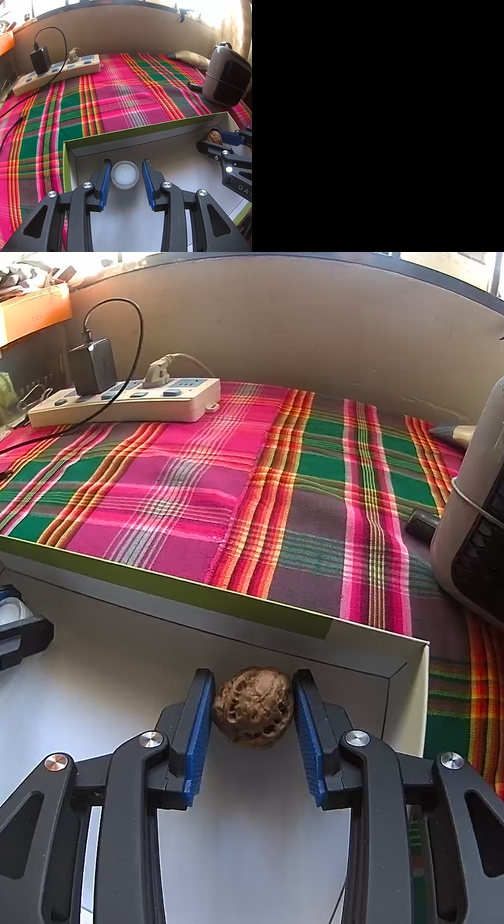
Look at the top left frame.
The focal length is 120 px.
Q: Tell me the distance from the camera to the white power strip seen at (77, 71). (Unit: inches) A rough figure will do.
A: 9 in
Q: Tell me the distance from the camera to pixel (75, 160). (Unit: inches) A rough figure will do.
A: 5 in
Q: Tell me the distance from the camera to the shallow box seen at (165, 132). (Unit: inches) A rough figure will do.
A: 5 in
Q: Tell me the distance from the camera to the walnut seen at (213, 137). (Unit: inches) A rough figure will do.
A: 5 in
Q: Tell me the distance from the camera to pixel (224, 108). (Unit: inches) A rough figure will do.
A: 8 in
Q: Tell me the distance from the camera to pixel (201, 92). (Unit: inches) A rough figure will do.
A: 9 in
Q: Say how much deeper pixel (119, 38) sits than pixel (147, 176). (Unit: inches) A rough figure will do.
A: 11 in
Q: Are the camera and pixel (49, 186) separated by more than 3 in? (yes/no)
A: yes
